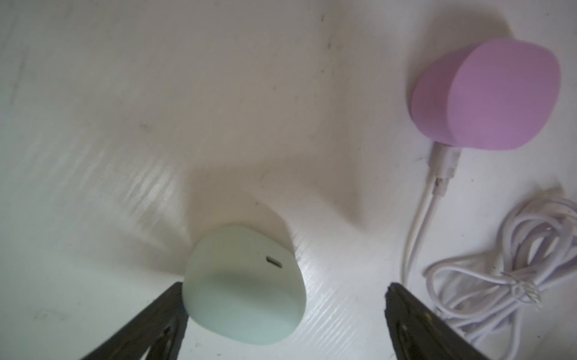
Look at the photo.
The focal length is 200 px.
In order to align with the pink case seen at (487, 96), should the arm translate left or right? right
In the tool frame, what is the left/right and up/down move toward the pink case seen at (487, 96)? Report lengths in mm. right 81 and up 79
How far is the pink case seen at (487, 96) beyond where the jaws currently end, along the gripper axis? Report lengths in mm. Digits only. 25
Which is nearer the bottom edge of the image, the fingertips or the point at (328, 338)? The point at (328, 338)
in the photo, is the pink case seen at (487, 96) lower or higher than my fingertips Higher
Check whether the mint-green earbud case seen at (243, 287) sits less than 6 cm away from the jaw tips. Yes
